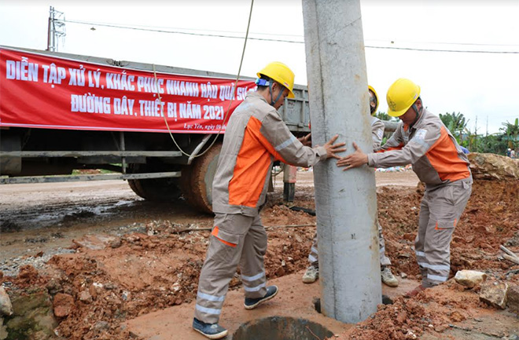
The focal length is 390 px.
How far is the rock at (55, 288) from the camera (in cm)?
347.9
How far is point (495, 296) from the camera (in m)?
2.54
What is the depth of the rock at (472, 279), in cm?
287.7
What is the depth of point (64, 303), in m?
3.40
